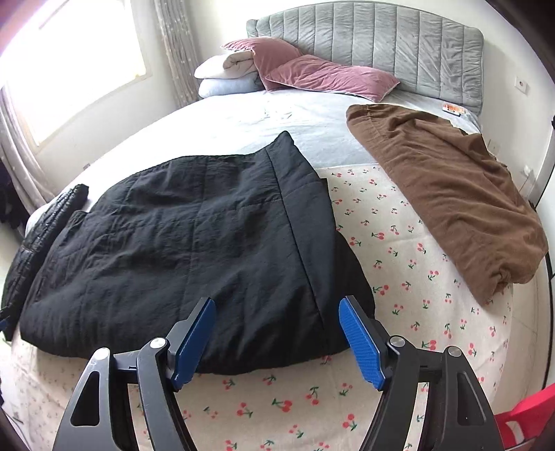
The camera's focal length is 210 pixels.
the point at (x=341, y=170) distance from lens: 38 cm
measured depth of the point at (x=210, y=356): 15 cm
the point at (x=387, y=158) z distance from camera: 34 cm
